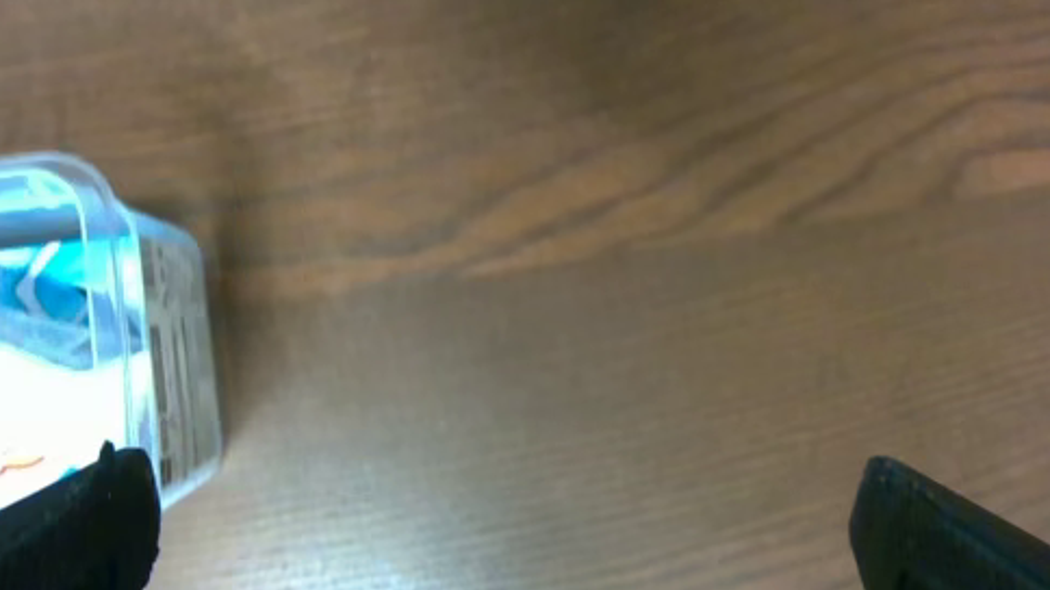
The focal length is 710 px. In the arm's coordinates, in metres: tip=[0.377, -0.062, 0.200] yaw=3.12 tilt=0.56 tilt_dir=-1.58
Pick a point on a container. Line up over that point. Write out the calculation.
Container: at (1, 241)
Going straight down, the gripper lands at: (508, 397)
Error right in the image ≈ -0.201 m
Error up in the image ≈ 0.061 m
Image right, in the arm's axes = (cos(yaw), sin(yaw)) = (cos(3.12), sin(3.12)) = (-1.000, 0.022)
Image up, in the arm's axes = (-sin(yaw), cos(yaw)) = (-0.022, -1.000)
Move = error right × image right + error up × image up = -0.201 × (-1.000, 0.022) + 0.061 × (-0.022, -1.000) = (0.200, -0.065) m
Goal = tip + move = (0.377, -0.062) + (0.200, -0.065) = (0.577, -0.127) m
Distance to move = √(0.200² + (-0.065)²) = 0.210 m
Lined up already (within 0.02 m)? 0.210 ≥ 0.02, so no
